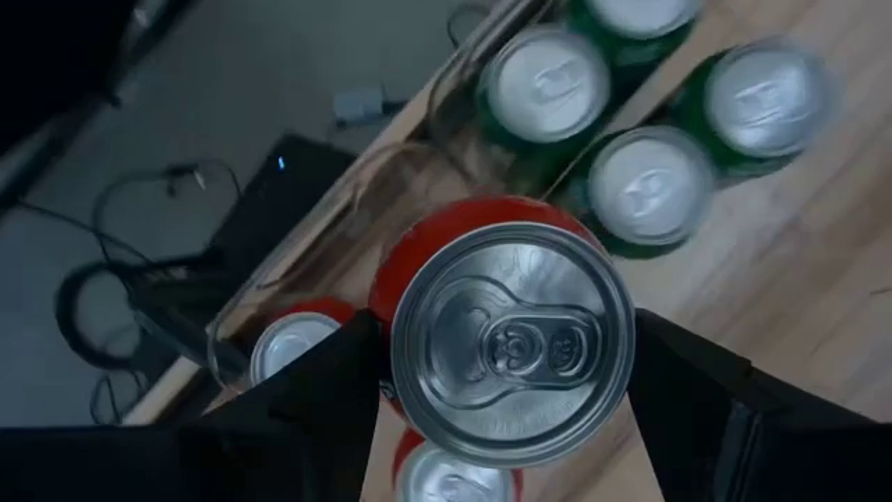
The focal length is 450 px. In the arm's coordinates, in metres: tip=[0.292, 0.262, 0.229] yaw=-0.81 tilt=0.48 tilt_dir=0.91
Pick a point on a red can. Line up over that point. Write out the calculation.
Red can: pixel (512, 346)
Spot straight below the gripper: (490, 334)
Offset right in the picture ≈ 0.004 m
Offset up in the picture ≈ -0.003 m
Picture right, in the arm's axes = (cos(yaw), sin(yaw)) = (cos(-0.81), sin(-0.81)) = (0.689, -0.724)
Picture up, in the arm's axes = (-sin(yaw), cos(yaw)) = (0.724, 0.689)
Move = offset right × picture right + offset up × picture up = 0.004 × (0.689, -0.724) + (-0.003) × (0.724, 0.689) = (0.001, -0.005) m
Target = tip + move = (0.292, 0.262) + (0.001, -0.005) = (0.293, 0.257) m
Length of the move = √(0.001² + (-0.005)²) = 0.005 m
Lined up to begin with (within 0.02 m)? 0.005 < 0.02, so yes
